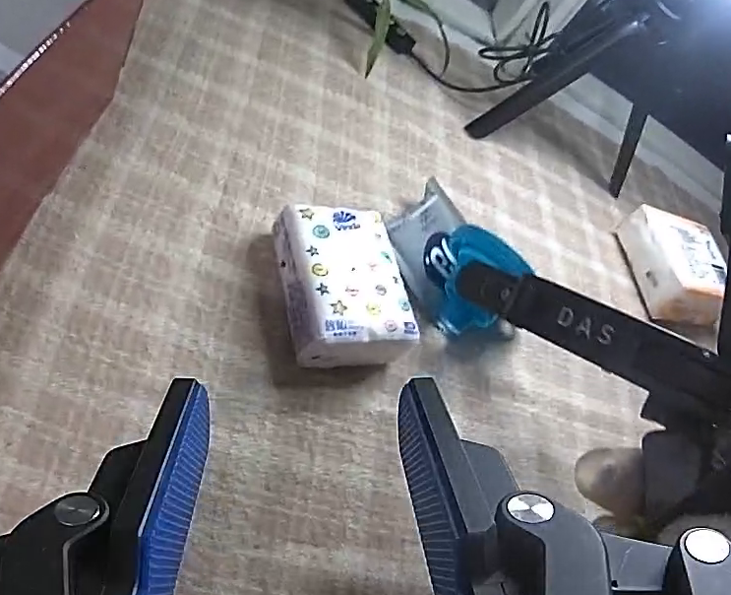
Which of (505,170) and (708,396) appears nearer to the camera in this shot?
(708,396)

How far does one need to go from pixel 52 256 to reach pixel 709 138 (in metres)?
0.694

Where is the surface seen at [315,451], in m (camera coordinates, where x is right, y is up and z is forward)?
(-0.020, -0.065, 0.245)

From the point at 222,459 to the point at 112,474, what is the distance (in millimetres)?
142

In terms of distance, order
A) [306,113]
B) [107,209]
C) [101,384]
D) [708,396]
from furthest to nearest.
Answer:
[306,113], [107,209], [101,384], [708,396]

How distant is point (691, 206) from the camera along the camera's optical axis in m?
0.615

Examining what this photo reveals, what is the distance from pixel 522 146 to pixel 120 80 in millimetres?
316

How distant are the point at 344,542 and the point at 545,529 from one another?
179 mm

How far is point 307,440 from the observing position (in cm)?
24.6

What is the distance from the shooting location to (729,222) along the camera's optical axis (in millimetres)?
176

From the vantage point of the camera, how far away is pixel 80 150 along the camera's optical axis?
9.94 inches

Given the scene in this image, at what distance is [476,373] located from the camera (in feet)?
1.039

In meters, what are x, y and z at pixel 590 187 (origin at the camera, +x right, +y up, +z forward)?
(0.199, 0.092, 0.492)

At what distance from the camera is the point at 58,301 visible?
0.705 ft

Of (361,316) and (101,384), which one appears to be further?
(361,316)

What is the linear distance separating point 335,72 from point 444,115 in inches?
3.55

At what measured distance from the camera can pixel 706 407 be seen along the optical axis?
0.160m

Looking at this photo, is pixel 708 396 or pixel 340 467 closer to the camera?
pixel 708 396

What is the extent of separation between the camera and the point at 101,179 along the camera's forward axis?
0.825 feet

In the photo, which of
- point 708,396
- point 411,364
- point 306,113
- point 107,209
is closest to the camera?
point 708,396

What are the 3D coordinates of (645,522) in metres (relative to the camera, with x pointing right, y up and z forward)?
(0.094, -0.076, 0.173)

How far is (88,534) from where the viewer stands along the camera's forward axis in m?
0.070

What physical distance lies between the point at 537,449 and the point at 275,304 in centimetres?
16.4
